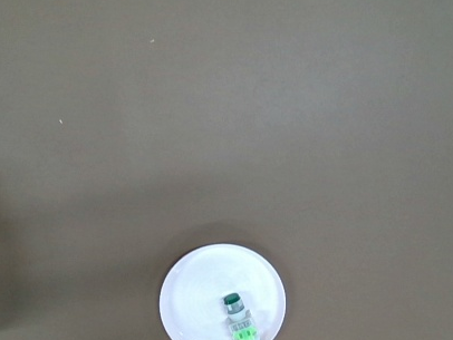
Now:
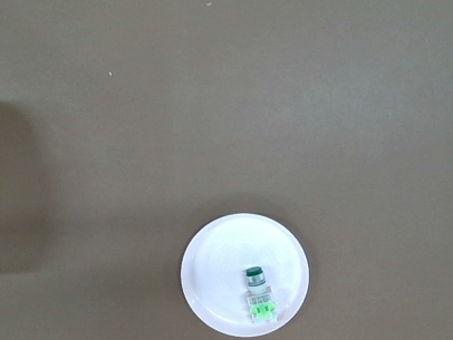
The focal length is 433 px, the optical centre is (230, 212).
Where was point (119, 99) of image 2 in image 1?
[74, 146]
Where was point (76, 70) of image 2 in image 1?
[24, 121]
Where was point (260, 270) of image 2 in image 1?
[237, 296]
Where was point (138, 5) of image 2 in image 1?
[80, 48]
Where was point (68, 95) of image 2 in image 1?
[20, 147]
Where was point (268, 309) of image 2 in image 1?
[250, 333]
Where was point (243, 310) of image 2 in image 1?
[226, 336]
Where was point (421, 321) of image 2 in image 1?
[396, 322]
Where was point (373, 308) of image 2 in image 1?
[350, 316]
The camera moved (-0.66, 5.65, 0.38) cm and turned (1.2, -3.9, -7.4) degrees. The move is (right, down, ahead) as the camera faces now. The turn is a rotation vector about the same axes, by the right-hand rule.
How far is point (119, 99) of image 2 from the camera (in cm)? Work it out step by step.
In image 1: (74, 146)
Lens distortion: small
With the camera's turn undone = (74, 146) rotated by (-1.2, 3.9, 7.4) degrees = (116, 139)
Disparity in y = 139 - 99 = 40 px
Pixels from centre = 139 - 212 = -73 px
Depth = (focal length * move down - pixels from centre * move ahead) / disparity = (433 * 5.65 - (-73) * 0.38) / 40 = (2446.45 - (-27.74)) / 40 = 2474.19 / 40 = 61.9 cm
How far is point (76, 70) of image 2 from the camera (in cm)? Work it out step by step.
In image 1: (24, 121)
Lens distortion: small
With the camera's turn undone = (24, 121) rotated by (-1.2, 3.9, 7.4) degrees = (72, 110)
Disparity in y = 110 - 70 = 40 px
Pixels from centre = 110 - 212 = -102 px
Depth = (focal length * move down - pixels from centre * move ahead) / disparity = (433 * 5.65 - (-102) * 0.38) / 40 = (2446.45 - (-38.76)) / 40 = 2485.21 / 40 = 62.1 cm
